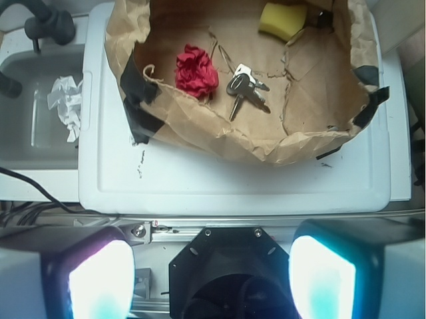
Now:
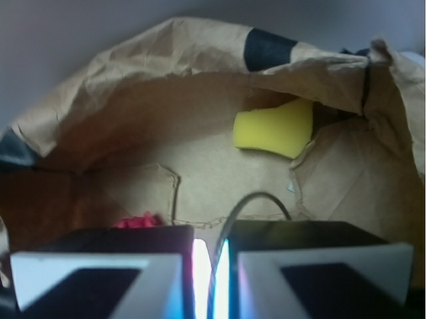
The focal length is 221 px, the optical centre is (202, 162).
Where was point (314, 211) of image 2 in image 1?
[293, 74]
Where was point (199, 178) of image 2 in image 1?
[229, 43]
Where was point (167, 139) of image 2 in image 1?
[213, 14]
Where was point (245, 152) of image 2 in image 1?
[261, 34]
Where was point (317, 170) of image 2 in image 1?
[299, 52]
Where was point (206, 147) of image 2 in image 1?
[238, 26]
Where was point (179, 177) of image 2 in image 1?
[217, 40]
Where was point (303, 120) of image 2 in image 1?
[300, 16]
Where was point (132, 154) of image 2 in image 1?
[186, 19]
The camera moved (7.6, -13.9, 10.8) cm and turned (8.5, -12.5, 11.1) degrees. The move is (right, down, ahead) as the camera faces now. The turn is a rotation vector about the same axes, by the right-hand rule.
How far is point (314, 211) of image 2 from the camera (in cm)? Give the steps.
In image 1: (293, 74)
Lens distortion: small
With the camera's turn undone = (293, 74) rotated by (-8.5, 12.5, -11.1) degrees = (331, 81)
Parallax in y = 81 - 211 = -130 px
Pixels from centre = 81 - 162 = -81 px
Depth = (focal length * move down - pixels from centre * move ahead) / parallax = (221 * (-13.9) - (-81) * 10.8) / (-130) = (-3071.9 - (-874.8)) / (-130) = -2197.1 / (-130) = 16.9 cm
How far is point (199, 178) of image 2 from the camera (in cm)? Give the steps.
In image 1: (229, 43)
Lens distortion: small
With the camera's turn undone = (229, 43) rotated by (-8.5, 12.5, -11.1) degrees = (256, 71)
Parallax in y = 71 - 178 = -107 px
Pixels from centre = 71 - 162 = -91 px
Depth = (focal length * move down - pixels from centre * move ahead) / parallax = (221 * (-13.9) - (-91) * 10.8) / (-107) = (-3071.9 - (-982.8)) / (-107) = -2089.1 / (-107) = 19.5 cm
